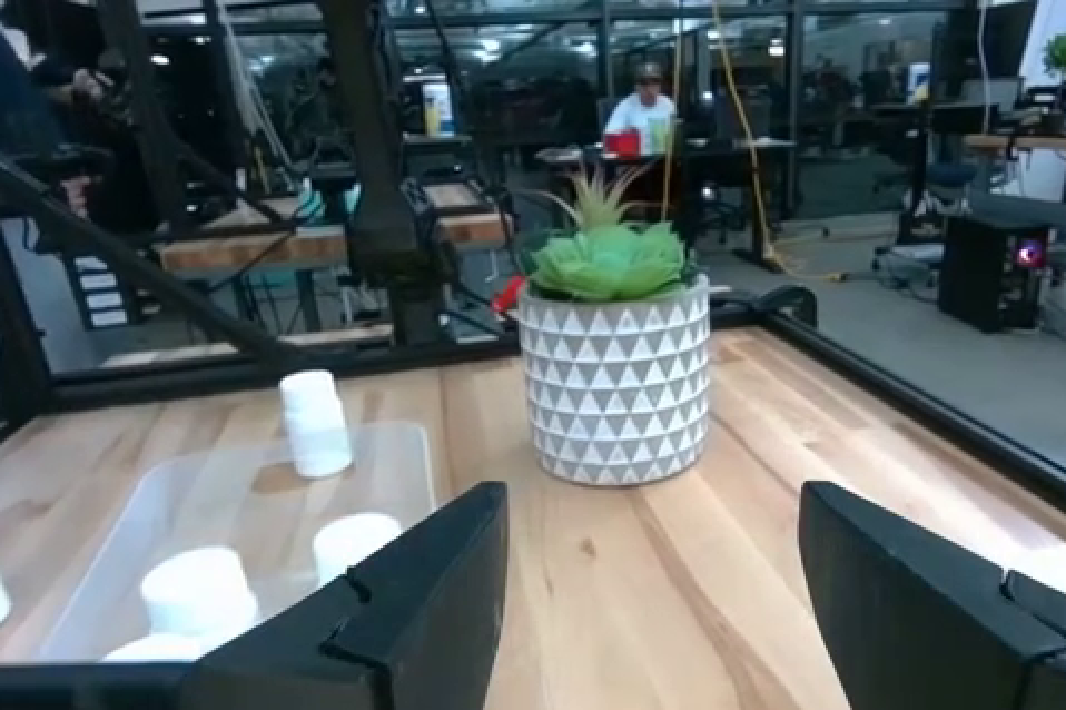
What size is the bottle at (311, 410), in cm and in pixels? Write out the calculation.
Real span: about 7.8 cm
Endpoints: (302, 372), (328, 475)
Span in the image = sqrt((328 - 302)^2 + (475 - 372)^2) = 106 px
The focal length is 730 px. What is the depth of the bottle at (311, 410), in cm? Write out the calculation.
Distance from the camera = focal length * real span / span in the image = 730 * 7.8 / 106 = 53.7 cm
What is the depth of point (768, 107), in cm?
413.6
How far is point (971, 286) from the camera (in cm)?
325.5
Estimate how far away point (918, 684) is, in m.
0.075
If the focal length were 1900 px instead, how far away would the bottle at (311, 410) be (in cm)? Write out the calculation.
Distance from the camera = focal length * real span / span in the image = 1900 * 7.8 / 106 = 139.8 cm
